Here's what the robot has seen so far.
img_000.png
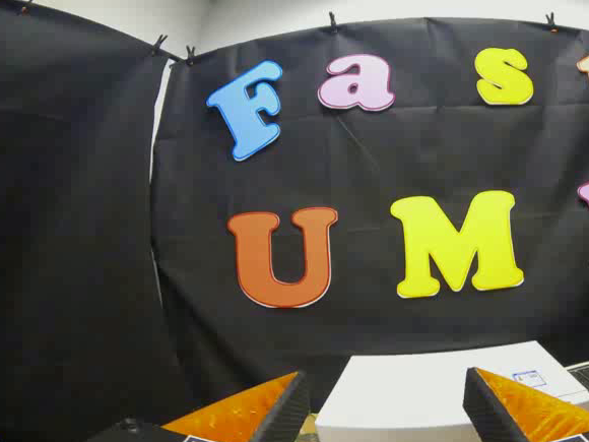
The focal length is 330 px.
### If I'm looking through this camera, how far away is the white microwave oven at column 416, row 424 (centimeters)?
I'd estimate 30.9 centimeters.

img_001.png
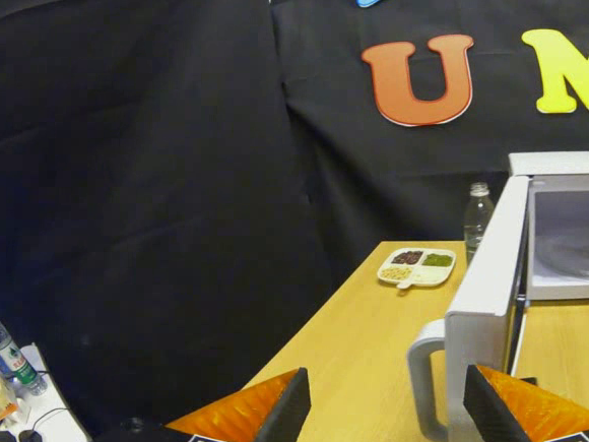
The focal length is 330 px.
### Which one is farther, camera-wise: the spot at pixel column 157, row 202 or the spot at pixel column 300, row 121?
The spot at pixel column 300, row 121 is the farther one.

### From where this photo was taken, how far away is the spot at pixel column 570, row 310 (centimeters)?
That's 34.3 centimeters.

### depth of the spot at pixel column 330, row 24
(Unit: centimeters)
The spot at pixel column 330, row 24 sits about 80.8 centimeters away.

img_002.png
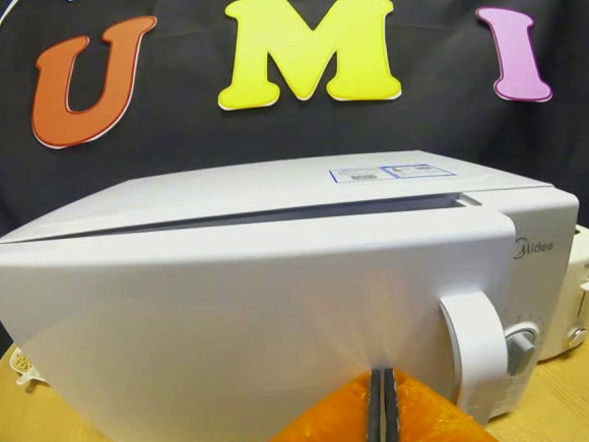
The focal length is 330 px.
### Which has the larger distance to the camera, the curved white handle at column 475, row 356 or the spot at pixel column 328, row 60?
The spot at pixel column 328, row 60 is the farther one.

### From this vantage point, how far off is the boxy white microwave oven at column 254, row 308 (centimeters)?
The depth is 12.0 centimeters.

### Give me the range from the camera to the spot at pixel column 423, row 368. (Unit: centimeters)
I'd estimate 12.8 centimeters.

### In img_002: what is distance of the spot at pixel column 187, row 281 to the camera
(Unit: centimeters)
About 11.9 centimeters.

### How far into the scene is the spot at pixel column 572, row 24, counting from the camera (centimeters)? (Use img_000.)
Depth: 65.3 centimeters.

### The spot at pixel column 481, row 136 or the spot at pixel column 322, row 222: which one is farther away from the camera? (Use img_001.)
I think the spot at pixel column 322, row 222.

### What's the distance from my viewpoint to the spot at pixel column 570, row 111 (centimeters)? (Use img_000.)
64.7 centimeters or so.

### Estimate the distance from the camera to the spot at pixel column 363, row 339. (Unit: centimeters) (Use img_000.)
Roughly 76.9 centimeters.

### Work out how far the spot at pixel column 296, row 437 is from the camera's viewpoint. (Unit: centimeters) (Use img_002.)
Depth: 8.4 centimeters.

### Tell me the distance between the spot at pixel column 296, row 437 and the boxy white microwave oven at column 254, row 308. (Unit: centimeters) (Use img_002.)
Approximately 5.6 centimeters.

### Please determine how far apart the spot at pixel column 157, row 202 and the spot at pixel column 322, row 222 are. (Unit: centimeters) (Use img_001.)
Roughly 48.1 centimeters in a straight line.

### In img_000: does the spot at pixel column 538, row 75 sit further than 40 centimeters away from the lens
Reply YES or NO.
YES

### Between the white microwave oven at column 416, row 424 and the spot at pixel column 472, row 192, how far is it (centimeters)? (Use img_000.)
Roughly 66.1 centimeters.

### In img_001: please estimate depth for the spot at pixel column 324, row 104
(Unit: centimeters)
It's about 86.4 centimeters away.

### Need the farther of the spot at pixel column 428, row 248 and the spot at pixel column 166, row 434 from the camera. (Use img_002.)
The spot at pixel column 166, row 434 sits farther back.

